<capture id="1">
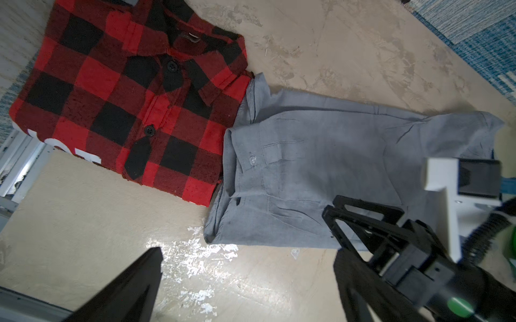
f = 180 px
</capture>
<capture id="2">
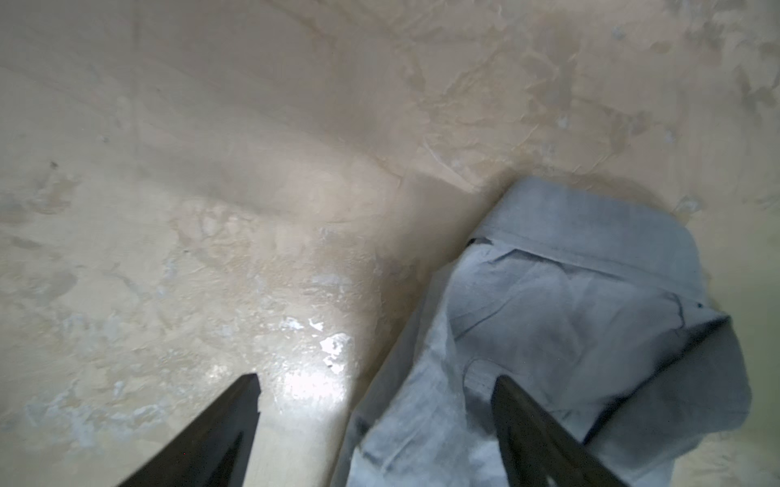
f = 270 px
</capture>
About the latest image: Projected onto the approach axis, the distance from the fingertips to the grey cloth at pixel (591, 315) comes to 6.4 cm.
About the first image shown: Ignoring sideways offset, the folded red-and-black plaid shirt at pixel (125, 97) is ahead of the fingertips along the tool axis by 16.9 cm.
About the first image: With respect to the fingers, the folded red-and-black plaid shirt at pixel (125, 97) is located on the left.
